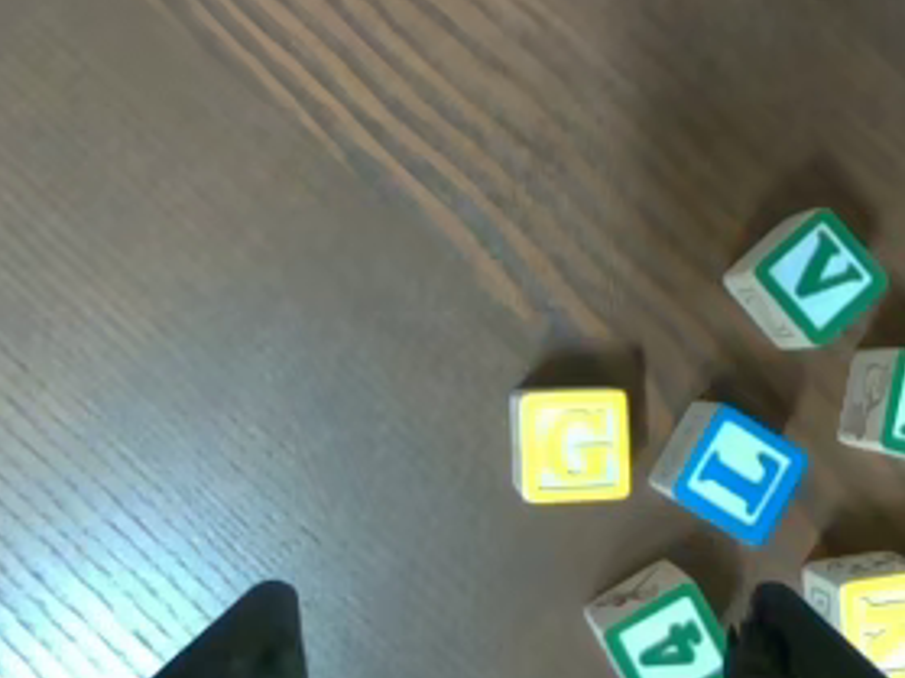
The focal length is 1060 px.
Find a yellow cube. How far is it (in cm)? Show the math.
Pixel: (572, 429)
Edge pixels: (514, 447), (627, 447)
Span in pixels = 627 - 514 = 113 px
Real span ~ 3.1 cm
Distance = focal length * real span / span in pixels = 1060 * 3.1 / 113 = 29.1 cm
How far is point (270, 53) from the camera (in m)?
0.322
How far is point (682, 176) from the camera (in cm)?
33.1
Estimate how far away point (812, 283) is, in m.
0.301
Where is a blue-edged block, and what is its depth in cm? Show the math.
Pixel: (731, 468)
Edge pixels: (701, 518), (758, 423)
Span in pixels = sqrt((758 - 701)**2 + (518 - 423)**2) = 111 px
Real span ~ 3.1 cm
Distance = focal length * real span / span in pixels = 1060 * 3.1 / 111 = 29.6 cm
